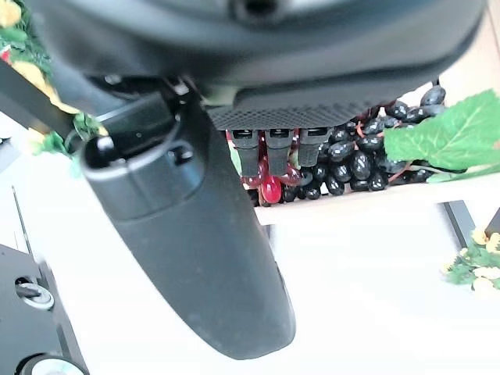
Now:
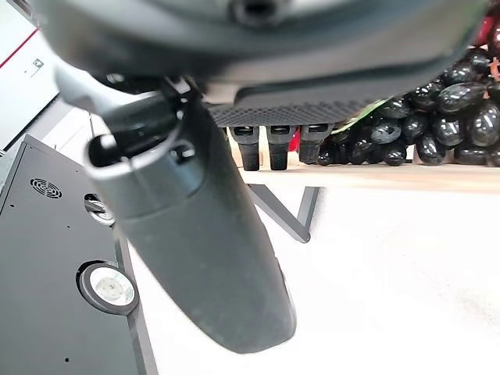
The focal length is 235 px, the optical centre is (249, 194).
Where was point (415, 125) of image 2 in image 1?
[316, 171]
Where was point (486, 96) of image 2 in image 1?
[353, 148]
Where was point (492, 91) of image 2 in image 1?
[356, 145]
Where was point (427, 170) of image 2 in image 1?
[329, 200]
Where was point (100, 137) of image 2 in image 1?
on the gripper
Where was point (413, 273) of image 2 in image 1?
[356, 284]
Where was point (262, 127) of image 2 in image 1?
hidden
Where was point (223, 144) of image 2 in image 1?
on the gripper
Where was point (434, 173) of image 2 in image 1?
[333, 202]
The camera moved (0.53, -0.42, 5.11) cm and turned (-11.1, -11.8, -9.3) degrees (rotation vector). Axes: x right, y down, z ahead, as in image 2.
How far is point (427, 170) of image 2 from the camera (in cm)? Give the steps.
In image 1: (329, 200)
Lens distortion: small
Corrected for the turn = (329, 200) rotated by (11.1, 11.8, 9.3) degrees = (390, 171)
Parallax in x = 390 - 427 = -37 px
Pixels from centre = 390 - 249 = 141 px
Depth = (focal length * move right - pixels from centre * move ahead) / parallax = (235 * 0.53 - 141 * 5.11) / (-37) = (124.55 - 720.51) / (-37) = -595.96 / (-37) = 16.1 cm
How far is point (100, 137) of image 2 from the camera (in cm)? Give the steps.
In image 1: it moves with the camera, so can't triangulate
Depth by eye ≈ 5.5 cm
